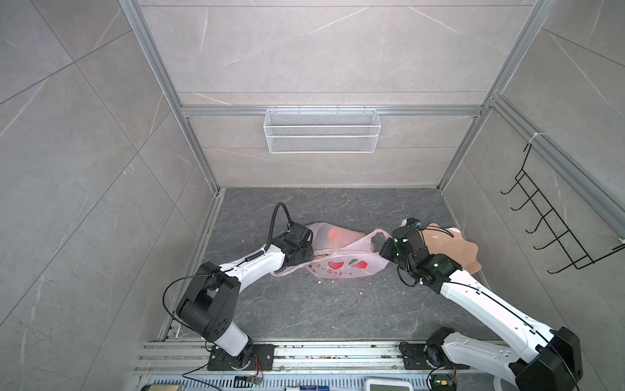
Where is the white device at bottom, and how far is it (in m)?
(370, 384), 0.667 m
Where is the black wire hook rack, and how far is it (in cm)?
(580, 259), 59.2 cm
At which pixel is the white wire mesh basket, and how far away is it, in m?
(286, 135), 0.955 m
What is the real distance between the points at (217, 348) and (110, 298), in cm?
33.8
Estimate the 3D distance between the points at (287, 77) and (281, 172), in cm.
46.0
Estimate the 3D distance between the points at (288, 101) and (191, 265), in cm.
78.1
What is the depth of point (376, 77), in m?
0.858
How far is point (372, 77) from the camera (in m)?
0.856
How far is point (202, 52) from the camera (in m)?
0.792
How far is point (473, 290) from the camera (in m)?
0.492
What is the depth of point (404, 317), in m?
0.834
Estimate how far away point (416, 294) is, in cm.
88.6
